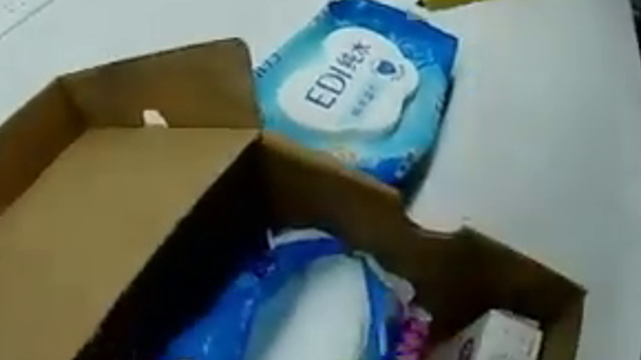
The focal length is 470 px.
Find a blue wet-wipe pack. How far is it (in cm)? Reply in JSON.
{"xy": [356, 87], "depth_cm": 28.8}
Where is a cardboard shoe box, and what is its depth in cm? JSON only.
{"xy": [91, 228], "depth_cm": 18.1}
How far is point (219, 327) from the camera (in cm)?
16.5
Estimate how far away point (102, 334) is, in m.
0.135
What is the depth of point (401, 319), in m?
0.184
